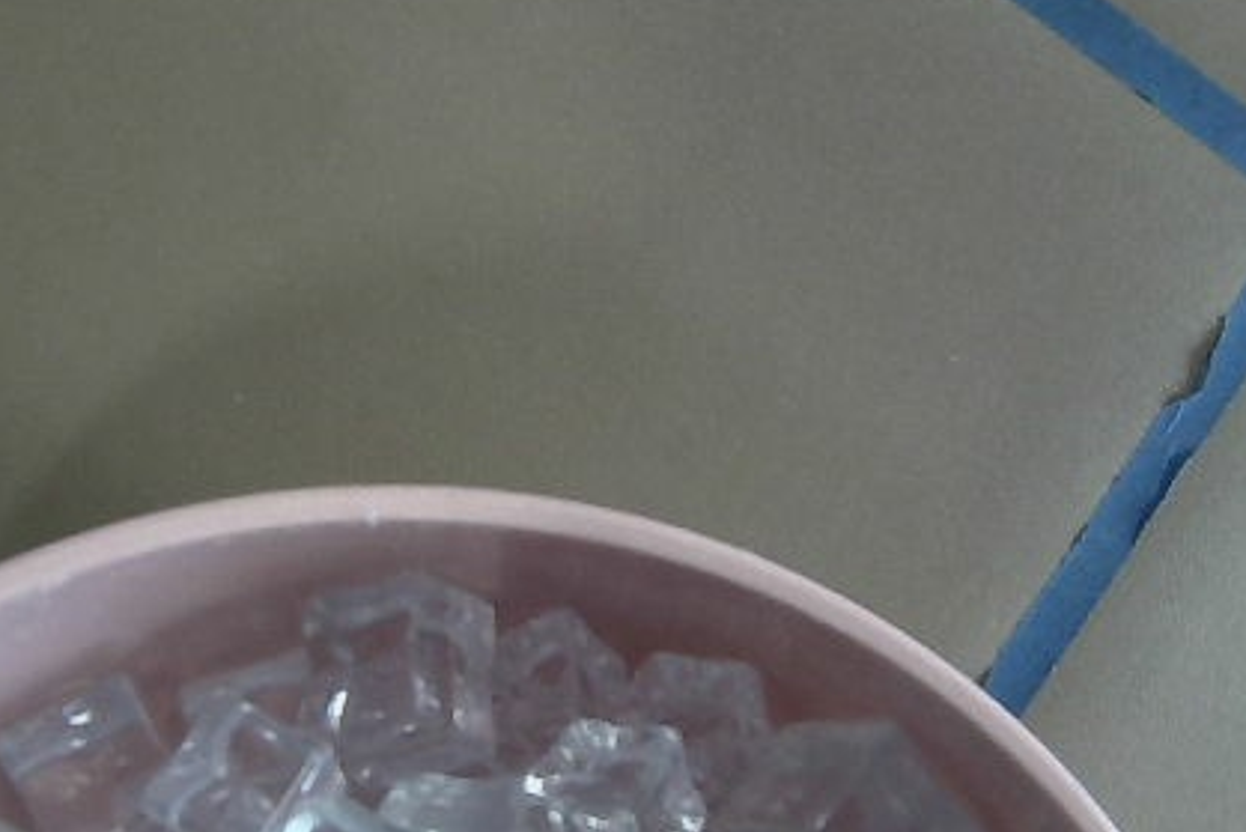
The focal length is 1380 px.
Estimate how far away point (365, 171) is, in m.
0.24
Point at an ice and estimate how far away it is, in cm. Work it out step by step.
Location: (609, 824)
Edges: (530, 804), (706, 819)
Size in pixels = sqrt((706 - 530)^2 + (819 - 804)^2) = 177 px
Actual size: about 2.4 cm
Depth = focal length * actual size / size in pixels = 1380 * 2.4 / 177 = 18.7 cm
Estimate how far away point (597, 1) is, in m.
0.24
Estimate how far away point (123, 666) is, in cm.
19.7
